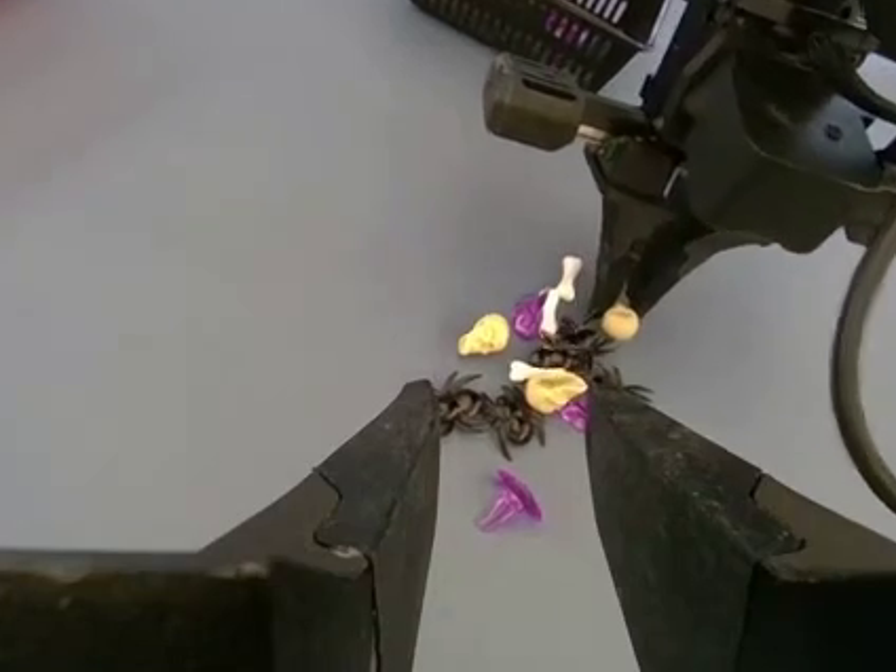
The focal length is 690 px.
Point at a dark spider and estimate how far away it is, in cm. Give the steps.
Position in the image: (468, 406)
Edge pixels: (463, 376), (466, 431)
Apparent size = √((466 - 463)² + (431 - 376)²) = 55 px
Physical size ≈ 2.4 cm
Distance from the camera = focal length · physical size / apparent size = 690 · 2.4 / 55 = 30.1 cm
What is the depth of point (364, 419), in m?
0.265
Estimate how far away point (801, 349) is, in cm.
35.3
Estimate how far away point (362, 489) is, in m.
0.070
